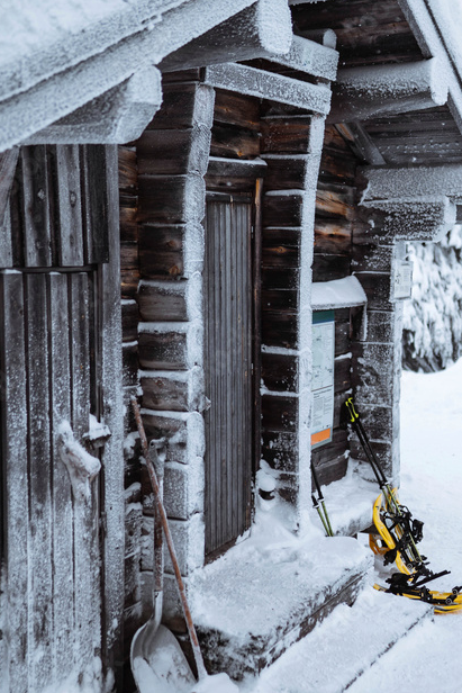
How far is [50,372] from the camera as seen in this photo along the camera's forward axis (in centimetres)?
392

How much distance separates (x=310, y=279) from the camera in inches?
227

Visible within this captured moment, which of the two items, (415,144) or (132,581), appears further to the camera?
(415,144)

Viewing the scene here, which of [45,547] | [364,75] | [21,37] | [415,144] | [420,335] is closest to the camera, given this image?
[21,37]

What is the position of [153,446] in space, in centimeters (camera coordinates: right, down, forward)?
(-43, 56, 452)

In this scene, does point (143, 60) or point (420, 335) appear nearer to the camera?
point (143, 60)

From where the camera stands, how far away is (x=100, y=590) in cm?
433

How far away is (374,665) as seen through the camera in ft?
15.6

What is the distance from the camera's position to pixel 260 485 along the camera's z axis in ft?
18.7

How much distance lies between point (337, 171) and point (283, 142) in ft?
5.19

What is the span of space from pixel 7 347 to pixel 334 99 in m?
3.23

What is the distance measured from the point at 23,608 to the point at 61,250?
1702 millimetres

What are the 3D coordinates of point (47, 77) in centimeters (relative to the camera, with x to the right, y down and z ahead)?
(-56, -83, 260)

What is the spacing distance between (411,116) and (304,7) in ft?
4.79

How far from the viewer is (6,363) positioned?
12.1 ft

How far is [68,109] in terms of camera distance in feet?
8.97

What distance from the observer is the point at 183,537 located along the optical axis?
181 inches

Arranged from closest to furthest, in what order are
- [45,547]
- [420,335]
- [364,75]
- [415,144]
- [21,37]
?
[21,37], [45,547], [364,75], [415,144], [420,335]

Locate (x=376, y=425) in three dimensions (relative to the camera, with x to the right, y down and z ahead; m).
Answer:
(1.36, 0.75, 7.48)

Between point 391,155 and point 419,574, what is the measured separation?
3507 millimetres

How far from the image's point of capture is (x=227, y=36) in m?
3.67

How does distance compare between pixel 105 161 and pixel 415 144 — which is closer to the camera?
pixel 105 161

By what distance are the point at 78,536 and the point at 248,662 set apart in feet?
3.83
